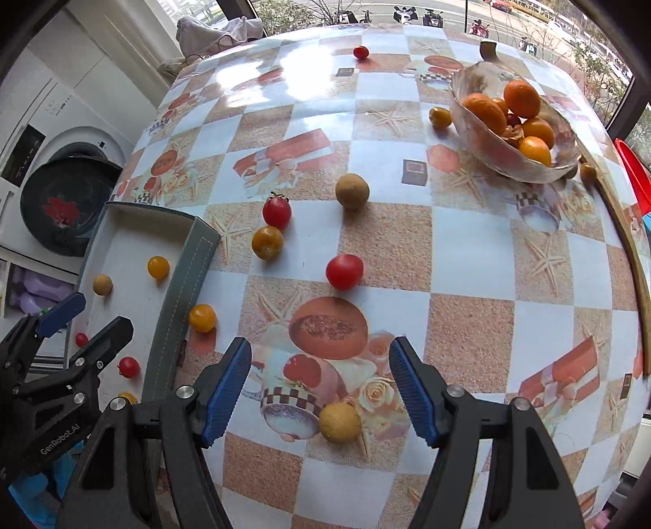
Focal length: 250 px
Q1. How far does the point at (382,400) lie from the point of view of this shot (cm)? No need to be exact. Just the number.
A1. 14

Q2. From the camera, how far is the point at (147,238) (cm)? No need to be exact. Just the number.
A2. 23

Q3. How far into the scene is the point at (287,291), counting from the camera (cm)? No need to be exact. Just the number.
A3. 17

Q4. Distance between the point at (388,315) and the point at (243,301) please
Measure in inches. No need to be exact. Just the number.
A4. 4

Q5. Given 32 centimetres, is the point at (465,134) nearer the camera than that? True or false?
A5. True

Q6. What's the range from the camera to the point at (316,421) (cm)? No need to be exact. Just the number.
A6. 15

